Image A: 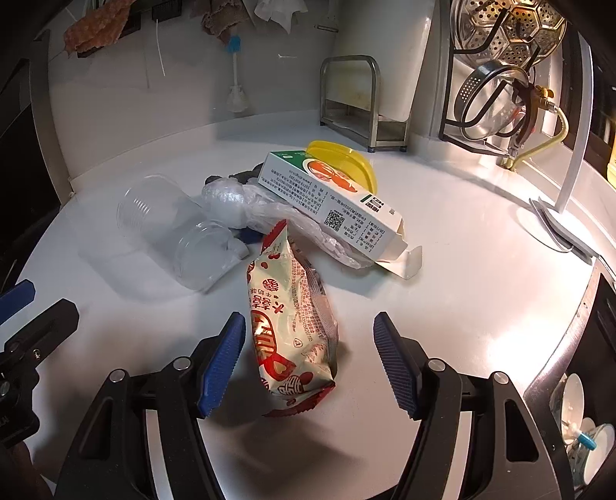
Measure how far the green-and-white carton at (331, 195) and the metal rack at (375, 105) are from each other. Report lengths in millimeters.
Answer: ~262 millimetres
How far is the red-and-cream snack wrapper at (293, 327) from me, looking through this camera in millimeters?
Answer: ~115 millimetres
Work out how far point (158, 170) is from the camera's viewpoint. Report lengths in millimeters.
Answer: ~341 millimetres
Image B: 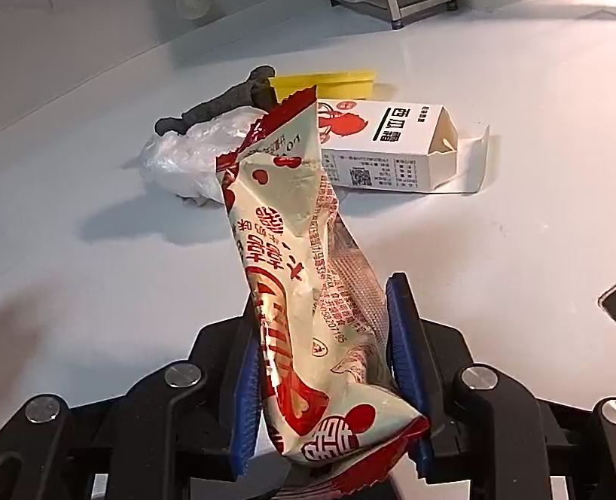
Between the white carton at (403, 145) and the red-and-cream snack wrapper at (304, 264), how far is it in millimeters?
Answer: ~128 millimetres
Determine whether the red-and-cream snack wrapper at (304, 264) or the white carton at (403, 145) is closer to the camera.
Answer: the red-and-cream snack wrapper
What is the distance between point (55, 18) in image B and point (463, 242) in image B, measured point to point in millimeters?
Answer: ~624 millimetres
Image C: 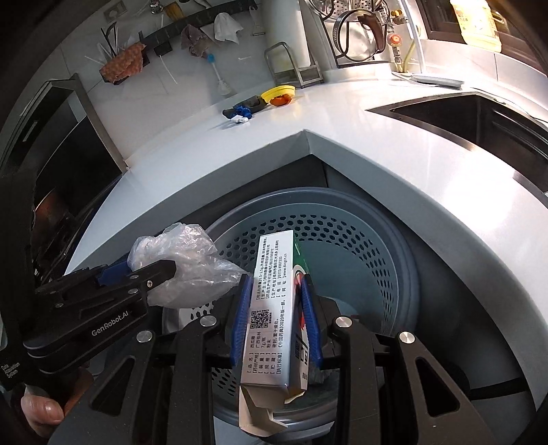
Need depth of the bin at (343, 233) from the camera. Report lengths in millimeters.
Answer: ~263 millimetres
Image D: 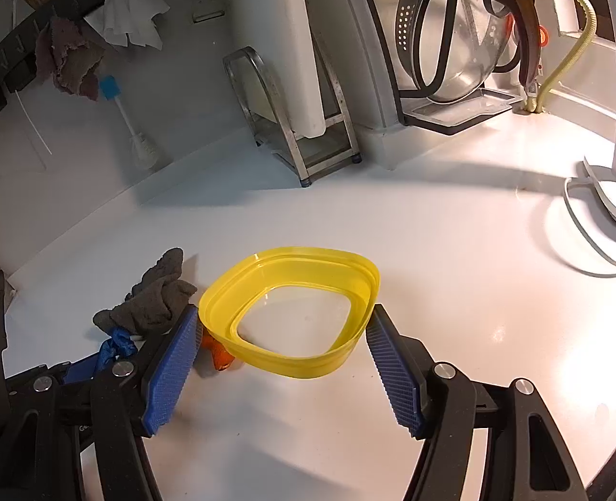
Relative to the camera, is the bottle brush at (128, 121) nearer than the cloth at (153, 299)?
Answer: no
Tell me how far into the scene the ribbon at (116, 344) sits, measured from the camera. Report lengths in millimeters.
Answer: ~192 millimetres
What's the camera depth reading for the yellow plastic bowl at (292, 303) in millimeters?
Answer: ~213 millimetres
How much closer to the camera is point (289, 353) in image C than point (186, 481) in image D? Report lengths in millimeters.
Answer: 40 millimetres
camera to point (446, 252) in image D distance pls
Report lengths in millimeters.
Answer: ~204 millimetres
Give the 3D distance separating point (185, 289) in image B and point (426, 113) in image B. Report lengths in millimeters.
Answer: ~156 millimetres
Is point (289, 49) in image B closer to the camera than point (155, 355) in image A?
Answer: no
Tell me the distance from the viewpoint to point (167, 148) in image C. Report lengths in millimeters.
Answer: ~524 millimetres
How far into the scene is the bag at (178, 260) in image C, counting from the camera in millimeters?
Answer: ~157 millimetres
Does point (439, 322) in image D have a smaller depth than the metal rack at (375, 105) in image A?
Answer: yes
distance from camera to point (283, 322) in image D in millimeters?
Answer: ~202 millimetres
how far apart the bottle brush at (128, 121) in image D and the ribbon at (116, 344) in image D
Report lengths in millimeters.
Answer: ~379 millimetres
